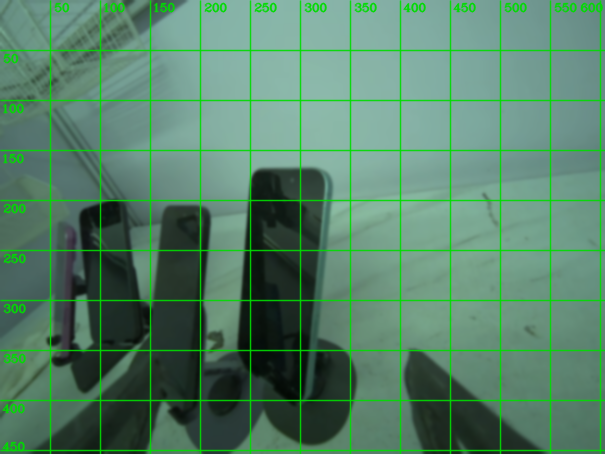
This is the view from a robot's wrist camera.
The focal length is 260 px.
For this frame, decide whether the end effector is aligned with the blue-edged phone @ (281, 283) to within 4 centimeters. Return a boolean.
True

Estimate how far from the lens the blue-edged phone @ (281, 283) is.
17.8 centimeters.

